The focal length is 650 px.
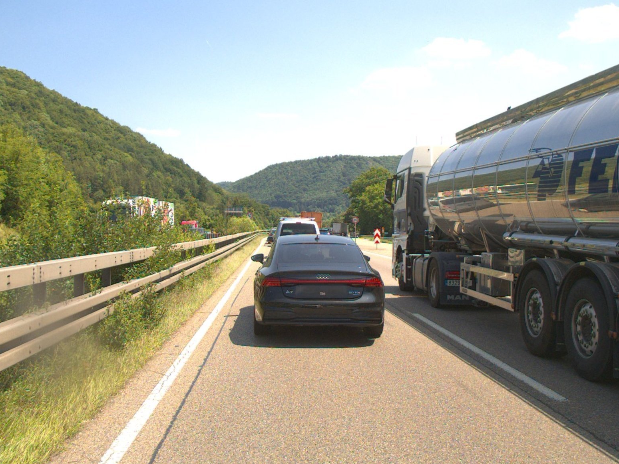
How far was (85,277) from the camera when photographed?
8077 millimetres

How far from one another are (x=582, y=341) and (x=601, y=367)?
1.75 feet

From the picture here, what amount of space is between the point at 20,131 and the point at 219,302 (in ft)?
209

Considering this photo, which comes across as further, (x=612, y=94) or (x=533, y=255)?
(x=533, y=255)

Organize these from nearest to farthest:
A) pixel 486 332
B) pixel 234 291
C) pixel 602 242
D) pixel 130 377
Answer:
pixel 130 377 < pixel 602 242 < pixel 486 332 < pixel 234 291

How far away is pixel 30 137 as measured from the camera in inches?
2852

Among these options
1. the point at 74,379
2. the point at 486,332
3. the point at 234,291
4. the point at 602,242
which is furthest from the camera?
the point at 234,291

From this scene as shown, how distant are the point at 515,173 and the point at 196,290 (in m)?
6.83

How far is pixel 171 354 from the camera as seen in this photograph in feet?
25.2

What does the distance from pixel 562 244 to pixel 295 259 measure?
3.33 meters

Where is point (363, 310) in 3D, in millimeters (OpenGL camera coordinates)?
(699, -958, -8328)

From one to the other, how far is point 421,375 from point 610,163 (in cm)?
285

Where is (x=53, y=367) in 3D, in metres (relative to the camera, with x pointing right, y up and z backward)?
(-2.26, -1.14, -5.63)

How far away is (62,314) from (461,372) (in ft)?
13.5

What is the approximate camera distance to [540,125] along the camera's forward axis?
8845 mm

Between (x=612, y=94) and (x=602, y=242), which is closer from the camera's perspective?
(x=602, y=242)

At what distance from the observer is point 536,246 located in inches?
365

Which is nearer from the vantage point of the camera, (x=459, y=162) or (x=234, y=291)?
(x=459, y=162)

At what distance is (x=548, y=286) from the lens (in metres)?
7.95

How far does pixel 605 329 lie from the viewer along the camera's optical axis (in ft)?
22.0

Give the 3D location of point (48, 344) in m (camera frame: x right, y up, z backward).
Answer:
(-2.34, -0.96, -5.72)

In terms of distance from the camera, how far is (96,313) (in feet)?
23.7

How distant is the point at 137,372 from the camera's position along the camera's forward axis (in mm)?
6666
